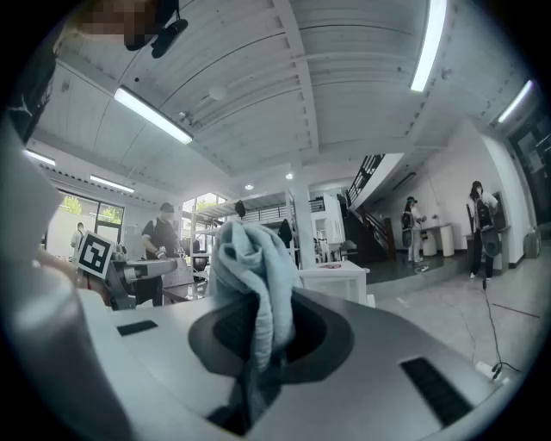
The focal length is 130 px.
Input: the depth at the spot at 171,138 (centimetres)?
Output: 162.7 centimetres
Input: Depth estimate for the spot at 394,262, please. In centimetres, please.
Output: 292.4 centimetres
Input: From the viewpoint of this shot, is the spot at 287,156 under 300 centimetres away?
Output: yes
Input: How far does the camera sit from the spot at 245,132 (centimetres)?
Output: 187.5 centimetres
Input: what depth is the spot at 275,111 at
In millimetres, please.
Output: 1551 millimetres
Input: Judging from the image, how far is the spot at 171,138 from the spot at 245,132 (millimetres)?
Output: 1314 millimetres
